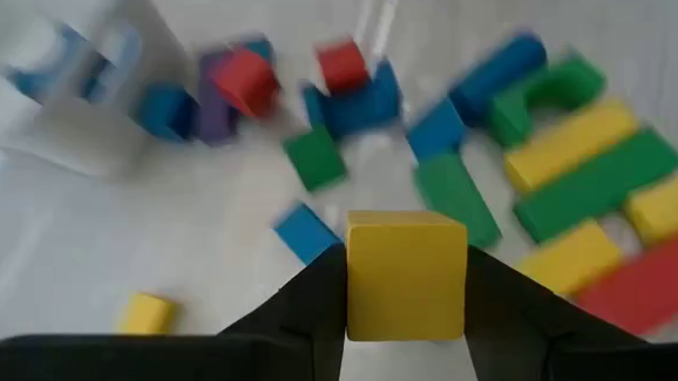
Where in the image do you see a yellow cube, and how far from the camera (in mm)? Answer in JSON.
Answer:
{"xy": [406, 276], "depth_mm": 93}

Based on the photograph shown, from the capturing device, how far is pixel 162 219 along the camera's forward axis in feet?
0.88

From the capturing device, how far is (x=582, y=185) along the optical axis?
203mm

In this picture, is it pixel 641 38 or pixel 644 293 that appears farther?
pixel 641 38

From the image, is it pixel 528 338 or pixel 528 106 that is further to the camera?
pixel 528 106

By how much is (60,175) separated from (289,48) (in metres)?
0.20

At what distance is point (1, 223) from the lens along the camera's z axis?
11.59 inches

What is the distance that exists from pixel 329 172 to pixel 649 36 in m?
0.24

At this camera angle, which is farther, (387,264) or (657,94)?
(657,94)

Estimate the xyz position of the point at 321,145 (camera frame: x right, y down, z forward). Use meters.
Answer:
(-0.010, -0.028, 0.240)

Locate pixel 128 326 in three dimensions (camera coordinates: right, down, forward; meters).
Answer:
(-0.124, 0.080, 0.226)

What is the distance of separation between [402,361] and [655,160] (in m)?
0.18

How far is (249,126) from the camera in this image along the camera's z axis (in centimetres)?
28.4

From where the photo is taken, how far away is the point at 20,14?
1.156 feet

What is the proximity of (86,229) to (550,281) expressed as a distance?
0.30 meters

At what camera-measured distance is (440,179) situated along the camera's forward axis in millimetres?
223

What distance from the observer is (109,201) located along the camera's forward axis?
0.28 m

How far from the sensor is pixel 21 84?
291mm
